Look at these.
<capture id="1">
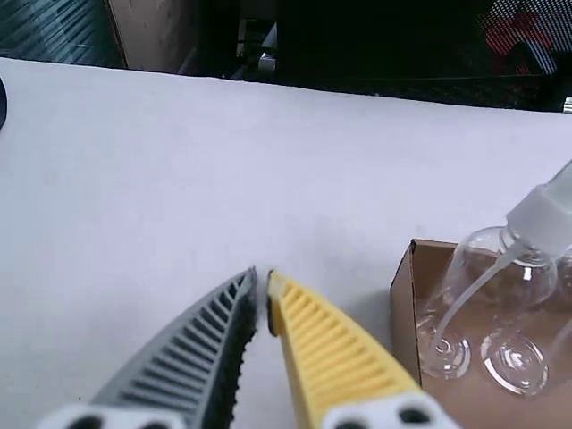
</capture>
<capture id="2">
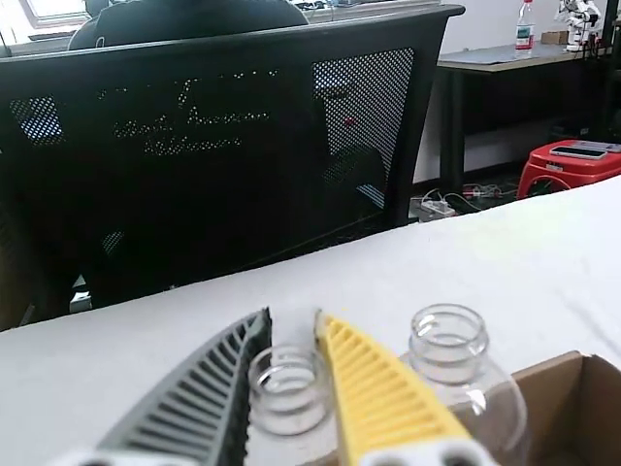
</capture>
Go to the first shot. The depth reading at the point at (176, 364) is 3.5 inches.
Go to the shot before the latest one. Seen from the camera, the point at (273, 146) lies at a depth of 13.5 inches.
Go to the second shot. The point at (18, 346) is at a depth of 10.5 inches.
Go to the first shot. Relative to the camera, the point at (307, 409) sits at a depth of 3.2 inches.
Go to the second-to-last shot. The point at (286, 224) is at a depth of 11.6 inches.
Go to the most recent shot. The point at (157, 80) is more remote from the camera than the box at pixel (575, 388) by 8.5 inches.
